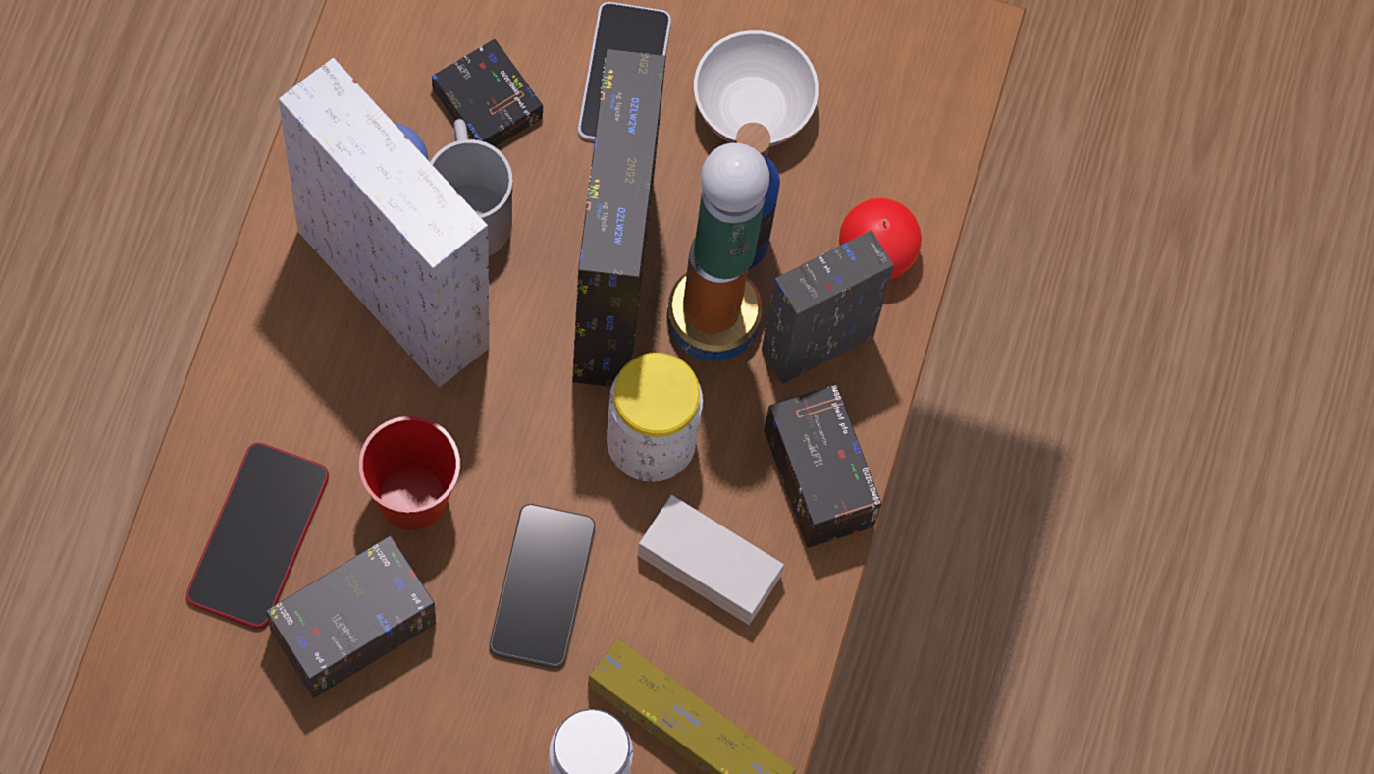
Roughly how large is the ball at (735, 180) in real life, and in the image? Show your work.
True size ≈ 5.5 cm
Endpoints: (735, 143), (735, 211)
Apparent size = 211 − 143 = 68 px
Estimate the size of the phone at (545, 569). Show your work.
True size ≈ 14.1 cm
Endpoints: (525, 661), (559, 510)
Apparent size = √((559 − 525)² + (661 − 510)²) = 155 px
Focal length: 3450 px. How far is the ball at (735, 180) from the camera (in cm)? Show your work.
Depth = focal length × true size / apparent size = 3450 × 5.5 / 68 = 279.0 cm
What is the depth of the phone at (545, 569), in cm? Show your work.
Depth = focal length × true size / apparent size = 3450 × 14.1 / 155 = 313.8 cm
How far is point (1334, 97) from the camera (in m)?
4.200
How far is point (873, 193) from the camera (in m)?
3.199
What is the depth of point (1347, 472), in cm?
403.4
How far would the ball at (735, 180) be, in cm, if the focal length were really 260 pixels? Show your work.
Depth = focal length × true size / apparent size = 260 × 5.5 / 68 = 21.0 cm
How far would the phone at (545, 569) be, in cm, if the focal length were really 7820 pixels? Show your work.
Depth = focal length × true size / apparent size = 7820 × 14.1 / 155 = 711.4 cm
